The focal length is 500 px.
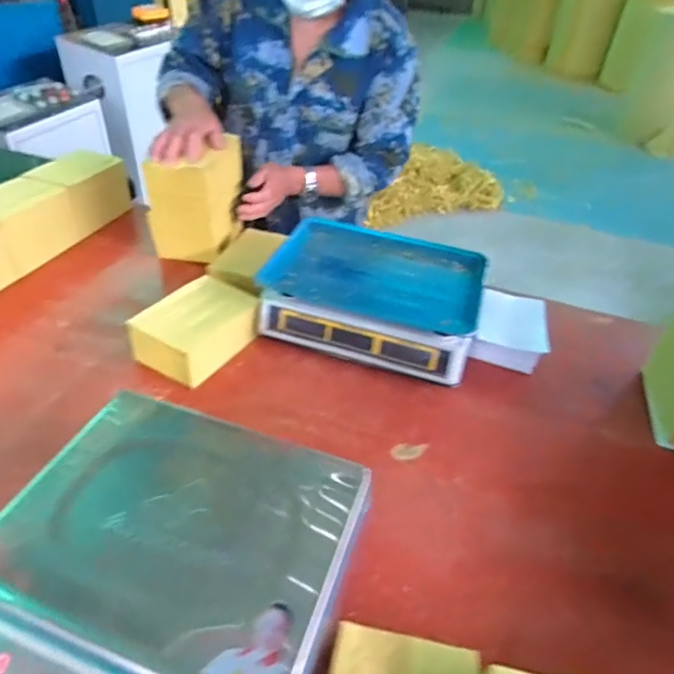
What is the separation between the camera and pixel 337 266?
2.701ft

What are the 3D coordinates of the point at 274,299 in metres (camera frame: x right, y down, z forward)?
(-0.092, -0.055, 0.736)

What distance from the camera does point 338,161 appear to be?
105.4 cm

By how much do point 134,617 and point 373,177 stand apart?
90.3cm

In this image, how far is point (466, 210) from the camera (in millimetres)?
2818

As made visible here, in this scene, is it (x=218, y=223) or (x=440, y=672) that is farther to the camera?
(x=218, y=223)

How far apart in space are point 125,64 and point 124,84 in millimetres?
77

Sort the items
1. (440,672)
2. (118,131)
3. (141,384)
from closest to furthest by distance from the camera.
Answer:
(440,672) < (141,384) < (118,131)

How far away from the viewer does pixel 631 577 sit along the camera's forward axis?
0.536m

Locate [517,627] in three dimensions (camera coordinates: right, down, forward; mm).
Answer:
(178, 287, 494)

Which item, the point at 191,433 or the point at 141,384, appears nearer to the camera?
the point at 191,433

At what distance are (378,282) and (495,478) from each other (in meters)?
0.340

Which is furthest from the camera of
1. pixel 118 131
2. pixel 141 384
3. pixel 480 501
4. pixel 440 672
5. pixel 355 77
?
pixel 118 131

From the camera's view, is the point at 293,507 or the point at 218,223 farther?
the point at 218,223

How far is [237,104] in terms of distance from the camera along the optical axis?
1.031 meters

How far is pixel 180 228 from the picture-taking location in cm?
89.7

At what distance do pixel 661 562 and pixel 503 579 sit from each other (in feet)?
0.624

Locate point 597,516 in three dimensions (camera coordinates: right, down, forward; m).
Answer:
(0.305, 0.210, 0.586)

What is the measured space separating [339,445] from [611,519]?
1.087 feet

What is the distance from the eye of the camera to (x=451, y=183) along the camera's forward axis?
2798 millimetres

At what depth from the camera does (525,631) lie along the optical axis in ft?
1.612

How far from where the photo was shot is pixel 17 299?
2.682 ft

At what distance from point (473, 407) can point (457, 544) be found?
0.211m
